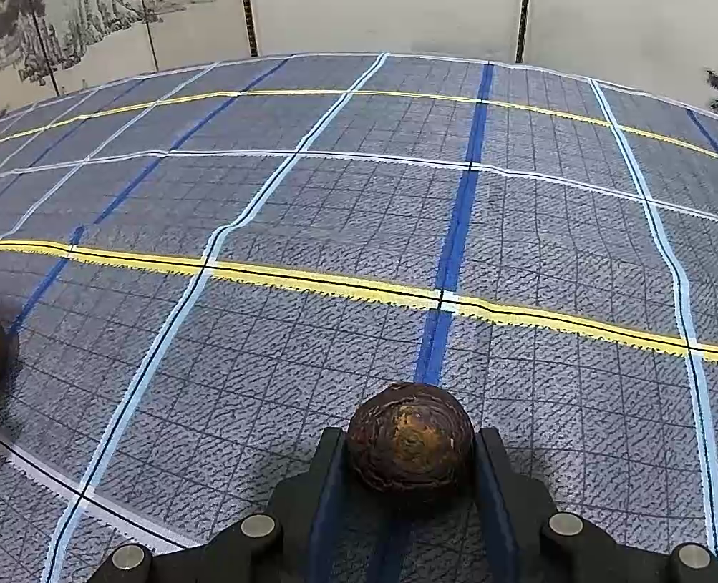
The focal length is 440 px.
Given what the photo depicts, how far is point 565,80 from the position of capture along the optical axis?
1.150ft

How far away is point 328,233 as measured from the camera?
199 mm

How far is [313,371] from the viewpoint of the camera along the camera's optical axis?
14.7cm

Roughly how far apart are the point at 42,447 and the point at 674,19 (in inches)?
32.45

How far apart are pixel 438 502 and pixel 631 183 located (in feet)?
0.718

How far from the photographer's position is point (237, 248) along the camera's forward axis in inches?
7.79

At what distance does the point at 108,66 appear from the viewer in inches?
41.74

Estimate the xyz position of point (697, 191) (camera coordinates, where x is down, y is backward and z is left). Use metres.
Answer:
(-0.071, -0.216, -0.213)

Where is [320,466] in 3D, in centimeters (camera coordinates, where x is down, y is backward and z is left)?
(4.0, -9.5, 1.0)

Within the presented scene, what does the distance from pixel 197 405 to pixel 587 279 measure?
0.525ft

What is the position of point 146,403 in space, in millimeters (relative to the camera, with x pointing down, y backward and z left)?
(39, -144, 79)

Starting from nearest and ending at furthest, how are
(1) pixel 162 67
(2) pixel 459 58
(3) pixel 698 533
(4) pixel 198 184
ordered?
(3) pixel 698 533, (4) pixel 198 184, (2) pixel 459 58, (1) pixel 162 67

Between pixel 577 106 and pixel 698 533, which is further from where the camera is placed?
pixel 577 106

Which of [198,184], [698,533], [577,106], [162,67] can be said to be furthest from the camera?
[162,67]

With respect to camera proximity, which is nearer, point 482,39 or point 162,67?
point 482,39

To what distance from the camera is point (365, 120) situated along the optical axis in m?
0.287

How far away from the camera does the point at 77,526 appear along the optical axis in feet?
0.361

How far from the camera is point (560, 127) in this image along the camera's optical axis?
0.888 feet

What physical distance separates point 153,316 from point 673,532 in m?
0.208

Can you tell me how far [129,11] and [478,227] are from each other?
126.6cm

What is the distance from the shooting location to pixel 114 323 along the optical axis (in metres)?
0.173

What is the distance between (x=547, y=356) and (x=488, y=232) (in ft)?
0.229
